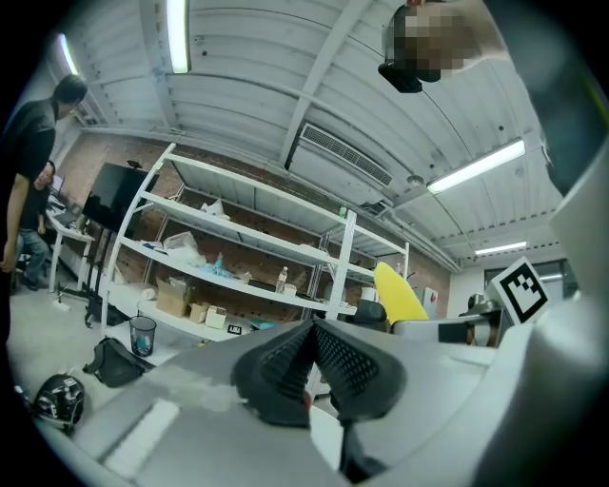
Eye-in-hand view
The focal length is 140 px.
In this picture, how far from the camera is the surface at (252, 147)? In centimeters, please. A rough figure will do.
Roughly 181 centimeters.
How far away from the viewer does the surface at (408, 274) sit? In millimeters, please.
The surface at (408, 274) sits about 2416 millimeters away.
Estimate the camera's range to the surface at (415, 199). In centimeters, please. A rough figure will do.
172 centimeters or so.
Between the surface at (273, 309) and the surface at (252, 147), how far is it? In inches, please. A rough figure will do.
~89 inches
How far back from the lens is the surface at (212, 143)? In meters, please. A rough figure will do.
Maybe 1.49 meters.
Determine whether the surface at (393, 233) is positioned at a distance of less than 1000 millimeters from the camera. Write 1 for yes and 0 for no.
0
